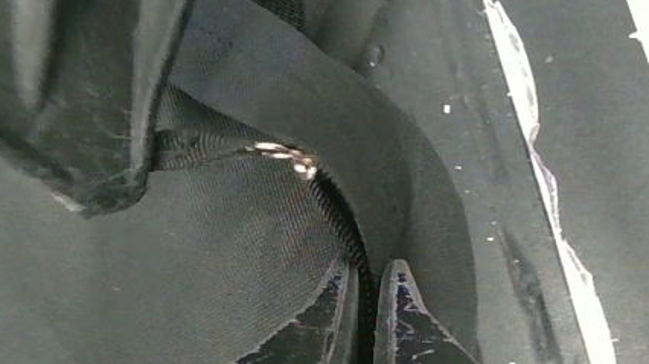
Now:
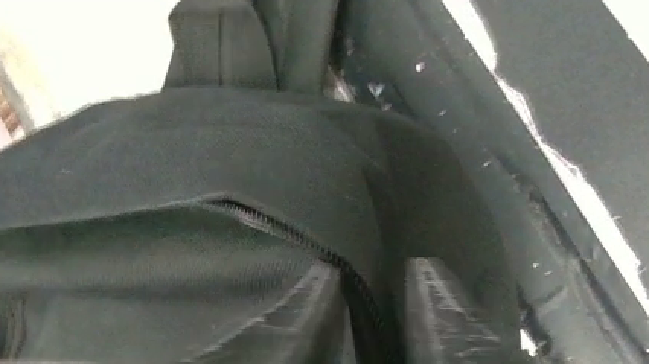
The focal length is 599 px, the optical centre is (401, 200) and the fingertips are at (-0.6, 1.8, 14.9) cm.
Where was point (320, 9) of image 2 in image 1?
[365, 9]
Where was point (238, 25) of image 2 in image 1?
out of view
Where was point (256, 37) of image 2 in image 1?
[288, 12]
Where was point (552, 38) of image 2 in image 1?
[601, 129]
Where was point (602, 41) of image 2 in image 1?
out of view
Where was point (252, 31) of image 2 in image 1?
[284, 5]
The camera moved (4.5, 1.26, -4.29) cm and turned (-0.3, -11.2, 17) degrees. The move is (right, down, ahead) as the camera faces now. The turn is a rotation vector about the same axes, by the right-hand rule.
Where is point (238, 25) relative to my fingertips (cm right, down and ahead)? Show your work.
Same point in image 1: out of view, so can't triangulate
Depth by eye: about 27.2 cm
Right of the camera = (x - centre x) * depth / focal length = (238 - 401) * 27.2 / 599 = -7.4 cm
Down from the camera = (y - centre y) * depth / focal length = (25 - 200) * 27.2 / 599 = -7.9 cm
Offset = (right, down, depth) - fingertips = (-7.4, -7.9, 27.2) - (-0.6, 1.8, 14.9) = (-6.8, -9.7, 12.3) cm
Would closing now pinch that exact spot? no
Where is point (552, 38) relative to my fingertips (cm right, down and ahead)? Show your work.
Same point in image 1: (601, 129)
Lens distortion: small
Without the rotation = (601, 129) rotated by (0.3, 11.2, -17) degrees = (707, 41)
Disparity in x = 707 - 552 = 155 px
Pixels from centre = 707 - 401 = 306 px
Depth = (focal length * move right - pixels from centre * move ahead) / disparity = (599 * 4.5 - 306 * (-4.29)) / 155 = (2695.5 - (-1312.74)) / 155 = 4008.24 / 155 = 25.9 cm
Right of the camera = (x - centre x) * depth / focal length = (552 - 401) * 25.9 / 599 = 6.5 cm
Down from the camera = (y - centre y) * depth / focal length = (38 - 200) * 25.9 / 599 = -7.0 cm
Offset = (right, down, depth) - fingertips = (6.5, -7.0, 25.9) - (-0.6, 1.8, 14.9) = (7.1, -8.8, 11.0) cm
Would closing now pinch that exact spot? no
